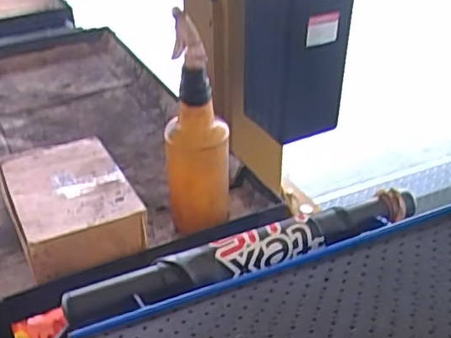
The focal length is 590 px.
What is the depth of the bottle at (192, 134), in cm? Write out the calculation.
Endpoints: (183, 11), (183, 235)
Real size ≈ 30.3 cm
Size in pixels = 235 − 11 = 224 px
Distance from the camera = focal length × real size ÷ size in pixels = 590 × 30.3 ÷ 224 = 79.8 cm
